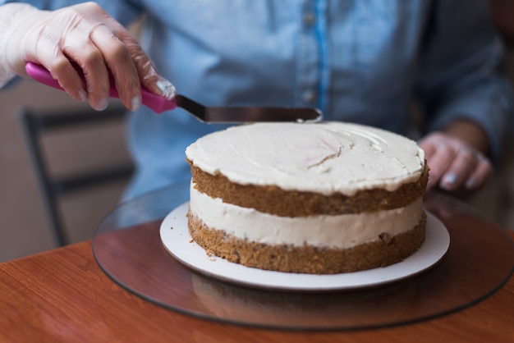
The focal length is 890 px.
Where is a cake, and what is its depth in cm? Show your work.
Location: (307, 197)
Edges: (190, 192), (422, 200)
Size in pixels = sqrt((422 - 190)^2 + (200 - 192)^2) = 232 px
Physical size: about 16.9 cm
Depth = focal length * physical size / size in pixels = 890 * 16.9 / 232 = 64.8 cm
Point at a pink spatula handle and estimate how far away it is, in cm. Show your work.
Location: (145, 93)
Edges: (25, 69), (175, 107)
Size in pixels = sqrt((175 - 25)^2 + (107 - 69)^2) = 155 px
Physical size: about 12.6 cm
Depth = focal length * physical size / size in pixels = 890 * 12.6 / 155 = 72.3 cm
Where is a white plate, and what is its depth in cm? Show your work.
Location: (298, 281)
Edges: (165, 246), (431, 266)
Size in pixels = sqrt((431 - 165)^2 + (266 - 246)^2) = 267 px
Physical size: about 19.3 cm
Depth = focal length * physical size / size in pixels = 890 * 19.3 / 267 = 64.3 cm
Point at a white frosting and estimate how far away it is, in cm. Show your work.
Location: (310, 157)
Edges: (185, 152), (424, 162)
Size in pixels = sqrt((424 - 185)^2 + (162 - 152)^2) = 239 px
Physical size: about 18.0 cm
Depth = focal length * physical size / size in pixels = 890 * 18.0 / 239 = 67.0 cm
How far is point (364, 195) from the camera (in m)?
0.64
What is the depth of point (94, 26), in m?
0.72
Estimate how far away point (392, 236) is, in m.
0.66
